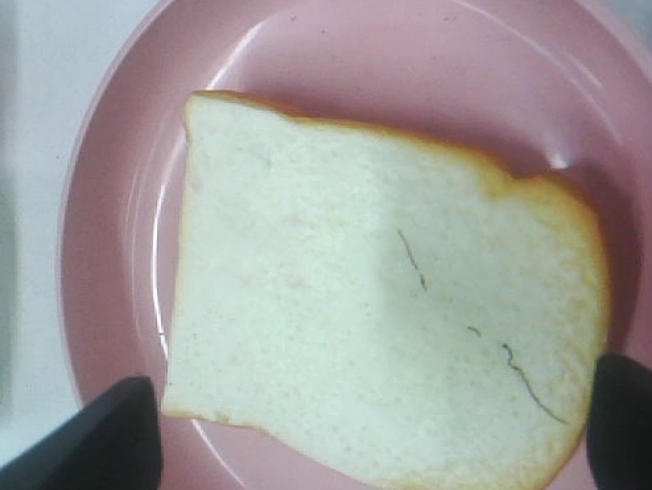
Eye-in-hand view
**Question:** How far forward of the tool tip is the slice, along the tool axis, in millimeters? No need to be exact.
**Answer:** 63

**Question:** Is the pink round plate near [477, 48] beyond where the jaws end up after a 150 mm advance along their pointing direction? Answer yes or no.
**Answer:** No

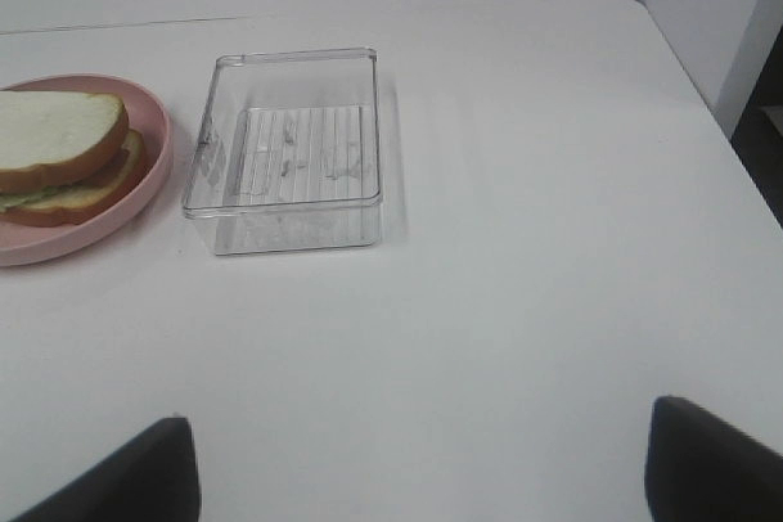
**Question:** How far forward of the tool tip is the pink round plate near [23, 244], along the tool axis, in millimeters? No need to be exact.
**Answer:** 316

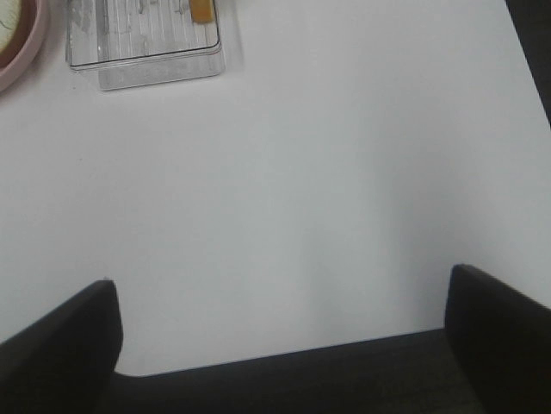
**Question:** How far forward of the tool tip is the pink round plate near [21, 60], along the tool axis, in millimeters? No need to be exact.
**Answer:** 317

